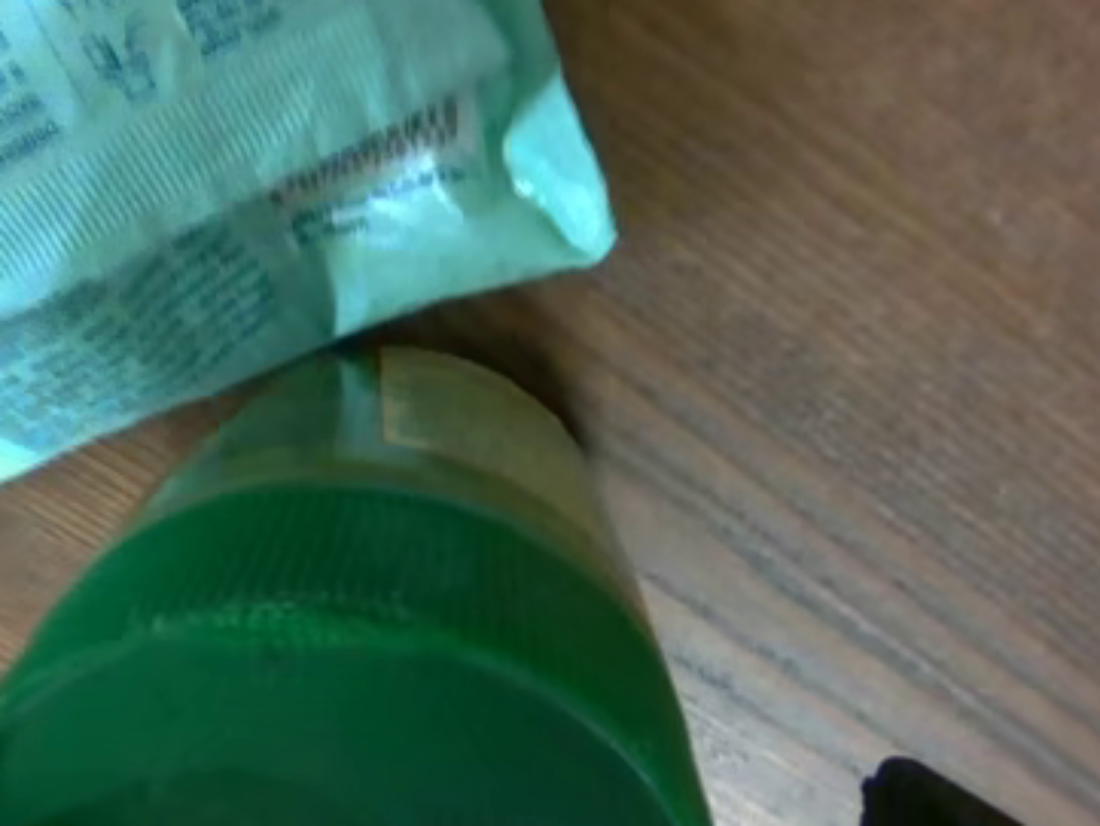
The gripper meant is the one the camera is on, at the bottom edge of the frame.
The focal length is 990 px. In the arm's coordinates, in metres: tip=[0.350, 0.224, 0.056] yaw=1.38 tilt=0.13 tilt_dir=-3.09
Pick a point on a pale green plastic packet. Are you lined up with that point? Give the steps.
Pale green plastic packet: pixel (132, 141)
Where the gripper would land: (403, 817)
Offset right in the picture ≈ -0.027 m
Offset up in the picture ≈ 0.062 m
Picture right, in the arm's axes = (cos(yaw), sin(yaw)) = (cos(1.38), sin(1.38)) = (0.190, 0.982)
Picture up, in the arm's axes = (-sin(yaw), cos(yaw)) = (-0.982, 0.190)
Move = offset right × picture right + offset up × picture up = -0.027 × (0.190, 0.982) + 0.062 × (-0.982, 0.190) = (-0.066, -0.015) m
Goal = tip + move = (0.350, 0.224) + (-0.066, -0.015) = (0.284, 0.209) m
Distance to move = √((-0.066)² + (-0.015)²) = 0.068 m
Lined up (within 0.02 m)? 0.068 ≥ 0.02, so no
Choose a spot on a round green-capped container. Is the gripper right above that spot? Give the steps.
Round green-capped container: pixel (315, 790)
Where the gripper would land: (403, 817)
Offset right in the picture ≈ -0.006 m
Offset up in the picture ≈ 0.018 m
Picture right, in the arm's axes = (cos(yaw), sin(yaw)) = (cos(1.38), sin(1.38)) = (0.190, 0.982)
Picture up, in the arm's axes = (-sin(yaw), cos(yaw)) = (-0.982, 0.190)
Move = offset right × picture right + offset up × picture up = -0.006 × (0.190, 0.982) + 0.018 × (-0.982, 0.190) = (-0.019, -0.002) m
Goal = tip + move = (0.350, 0.224) + (-0.019, -0.002) = (0.331, 0.222) m
Distance to move = √((-0.019)² + (-0.002)²) = 0.019 m
Lined up (within 0.02 m)? 0.019 < 0.02, so yes
